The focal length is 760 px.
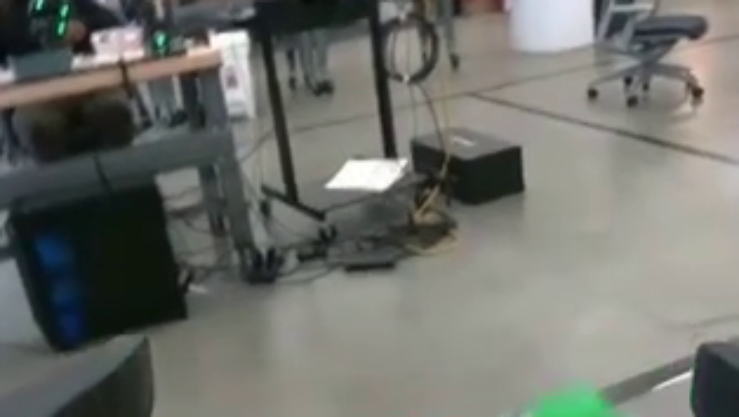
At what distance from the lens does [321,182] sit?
3.594 m

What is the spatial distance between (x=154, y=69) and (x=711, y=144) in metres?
2.532

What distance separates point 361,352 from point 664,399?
0.839m

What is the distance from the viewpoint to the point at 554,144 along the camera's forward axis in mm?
3918

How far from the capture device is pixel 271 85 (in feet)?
10.564

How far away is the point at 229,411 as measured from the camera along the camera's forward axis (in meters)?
2.029

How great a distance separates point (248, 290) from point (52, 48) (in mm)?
1127

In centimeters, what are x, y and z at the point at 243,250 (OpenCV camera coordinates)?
(-47.9, 16.3, 289.0)

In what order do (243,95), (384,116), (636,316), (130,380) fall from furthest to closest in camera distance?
(243,95) > (384,116) > (636,316) > (130,380)

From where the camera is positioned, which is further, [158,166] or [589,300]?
[158,166]

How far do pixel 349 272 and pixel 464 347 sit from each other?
2.341 ft

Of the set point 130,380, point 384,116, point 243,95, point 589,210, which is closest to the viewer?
point 130,380

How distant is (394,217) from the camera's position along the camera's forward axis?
10.438 feet

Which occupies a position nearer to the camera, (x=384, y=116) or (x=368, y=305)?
(x=368, y=305)

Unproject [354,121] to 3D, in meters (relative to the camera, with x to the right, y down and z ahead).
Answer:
(-0.094, -0.513, 4.562)

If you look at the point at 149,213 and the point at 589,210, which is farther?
the point at 589,210

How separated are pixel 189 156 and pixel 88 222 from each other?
46.0 cm

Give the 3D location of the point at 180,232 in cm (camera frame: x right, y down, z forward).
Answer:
(-77.7, 9.8, 311.1)

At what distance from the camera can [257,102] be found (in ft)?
13.223

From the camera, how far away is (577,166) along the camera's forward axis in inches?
139.78

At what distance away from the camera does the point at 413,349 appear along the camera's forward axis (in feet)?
7.231

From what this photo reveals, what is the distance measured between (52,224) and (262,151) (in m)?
1.491

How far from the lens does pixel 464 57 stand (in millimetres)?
6001
